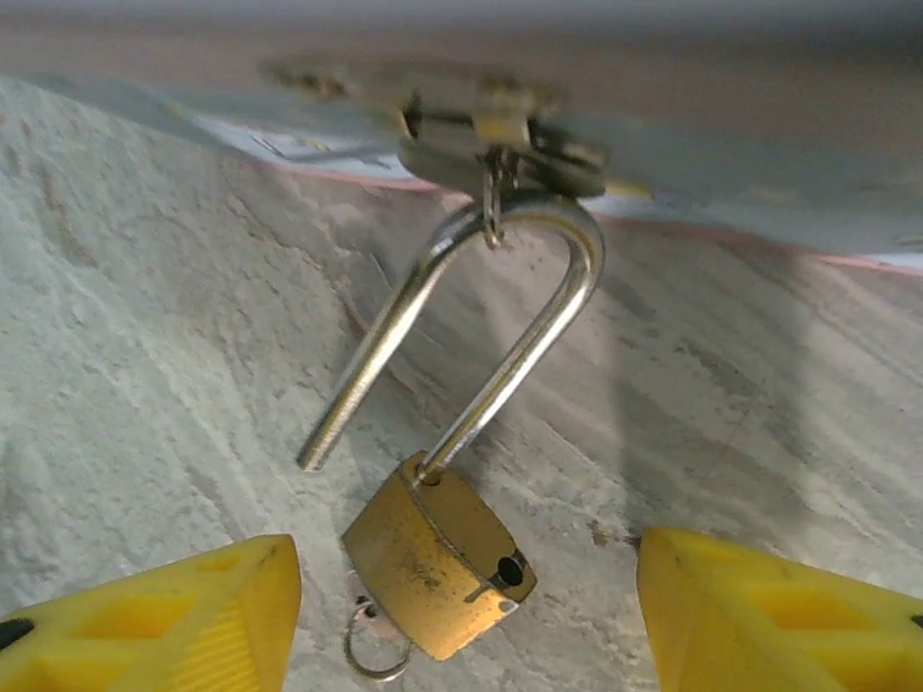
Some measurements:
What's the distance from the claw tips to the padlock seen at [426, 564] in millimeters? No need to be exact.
8 mm in a straight line.
